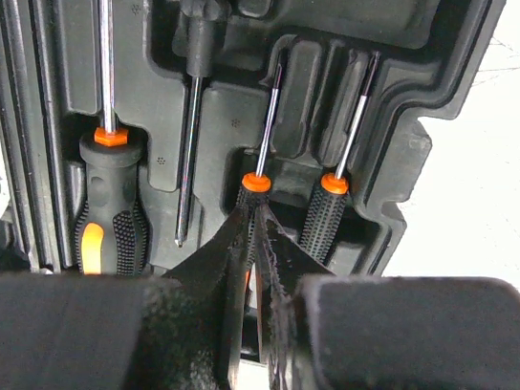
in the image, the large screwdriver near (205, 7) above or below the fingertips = above
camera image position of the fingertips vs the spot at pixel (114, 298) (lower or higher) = higher
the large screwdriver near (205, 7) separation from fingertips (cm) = 7.7
